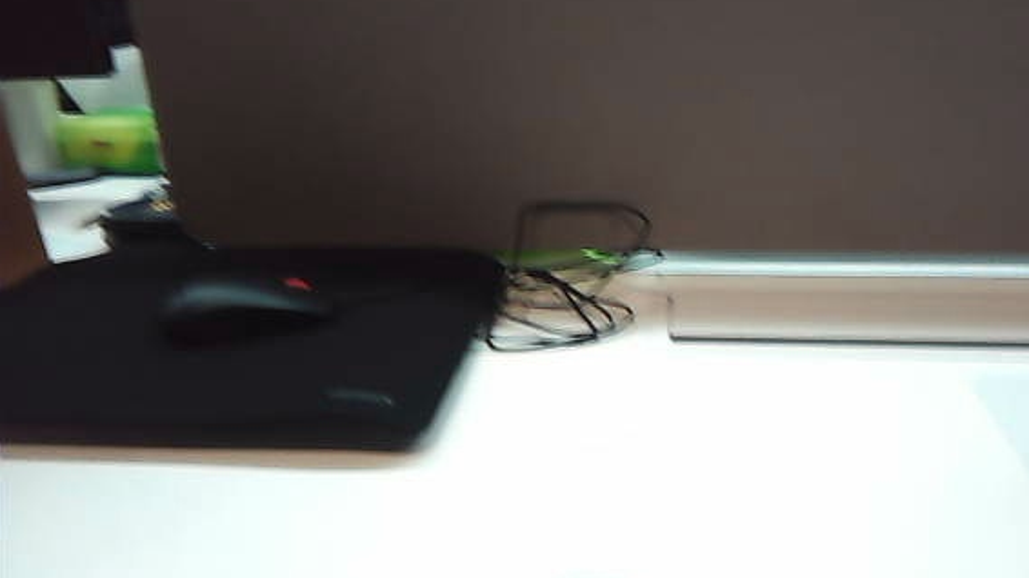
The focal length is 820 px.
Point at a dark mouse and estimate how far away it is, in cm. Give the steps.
Pixel: (213, 309)
Endpoints: (244, 276), (250, 338)
Size in the image = sqrt((250 - 244)^2 + (338 - 276)^2) = 62 px
True size: about 4.0 cm
Distance = focal length * true size / size in the image = 820 * 4.0 / 62 = 52.9 cm
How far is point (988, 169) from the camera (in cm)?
61.8
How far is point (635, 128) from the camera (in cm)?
62.8
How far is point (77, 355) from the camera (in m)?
0.508
